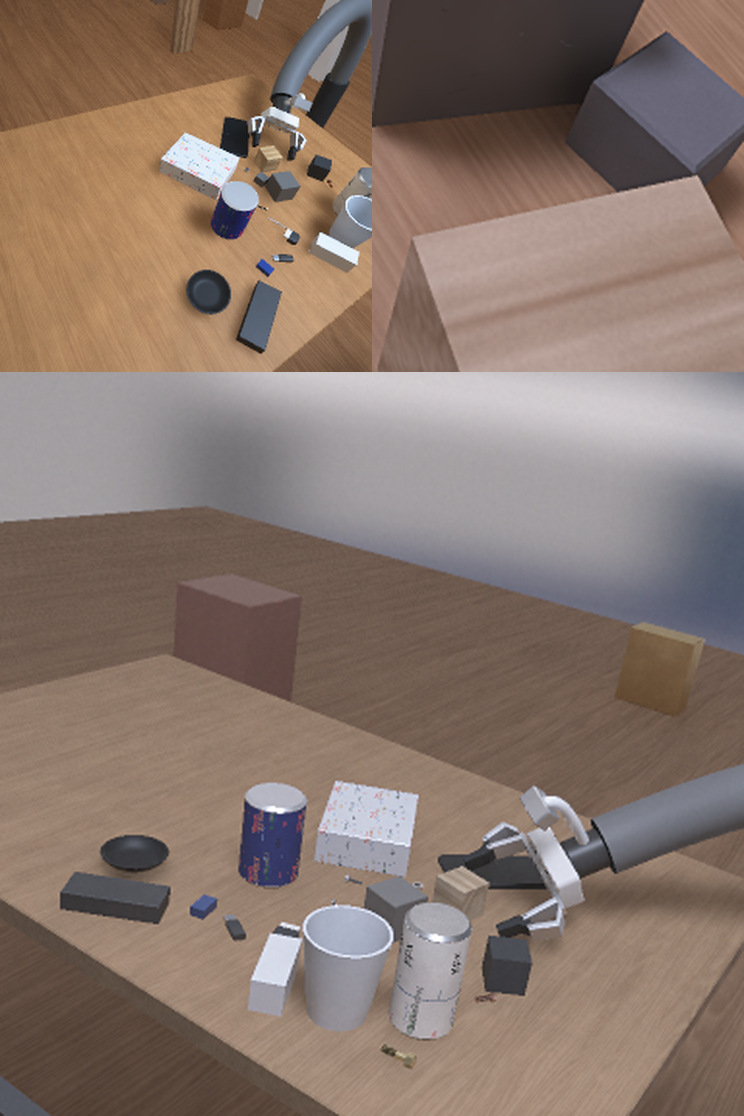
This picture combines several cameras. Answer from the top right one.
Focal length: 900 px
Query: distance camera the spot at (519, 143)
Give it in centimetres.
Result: around 18.9 cm
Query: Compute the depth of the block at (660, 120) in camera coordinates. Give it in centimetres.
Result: around 17.3 cm
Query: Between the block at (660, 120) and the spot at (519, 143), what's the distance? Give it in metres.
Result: around 0.032 m
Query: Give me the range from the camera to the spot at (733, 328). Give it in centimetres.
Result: around 12.4 cm
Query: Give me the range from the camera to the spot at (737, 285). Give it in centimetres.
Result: around 12.8 cm
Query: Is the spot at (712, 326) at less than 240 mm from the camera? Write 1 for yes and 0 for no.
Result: 1
